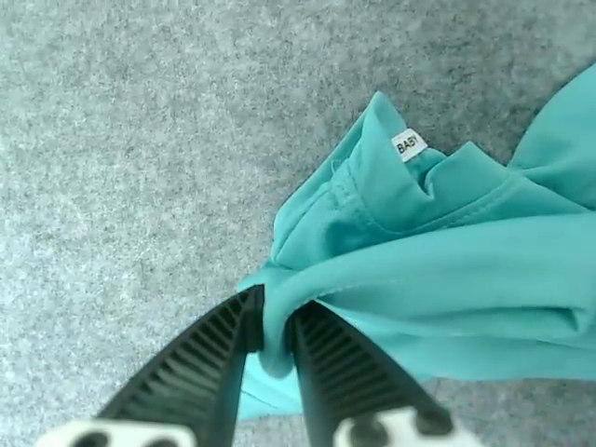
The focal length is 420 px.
Which one is deeper in the image, point (285, 354) or point (115, 101)?
Point (115, 101) lies farther out.
What's the distance from my viewpoint to point (175, 297)? [cm]
Depth: 20.5 cm.
How far is point (366, 26) from me, looking through this camera? [cm]
The depth is 18.0 cm.
Does point (82, 254) lie beyond 10 cm of the camera?
yes
